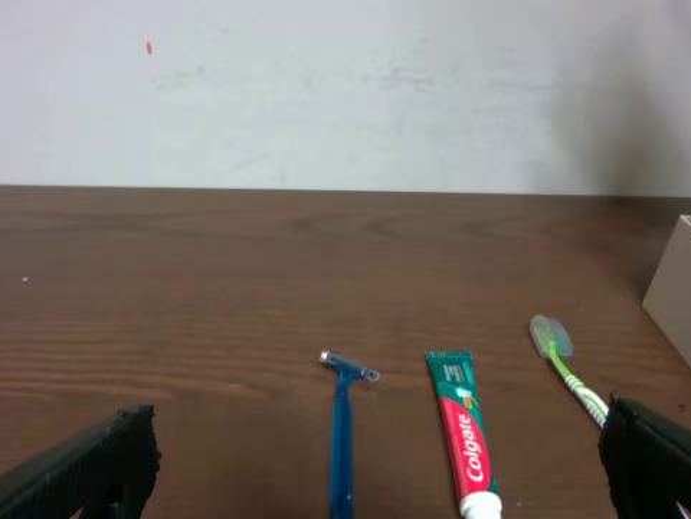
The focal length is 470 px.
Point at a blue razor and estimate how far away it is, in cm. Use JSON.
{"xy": [353, 372], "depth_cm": 33.8}
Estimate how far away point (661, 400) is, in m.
0.329
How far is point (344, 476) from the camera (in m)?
0.267
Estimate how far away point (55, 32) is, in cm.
50.6
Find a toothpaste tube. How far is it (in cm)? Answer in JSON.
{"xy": [448, 362], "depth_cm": 34.1}
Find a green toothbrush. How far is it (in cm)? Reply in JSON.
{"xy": [550, 338], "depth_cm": 36.6}
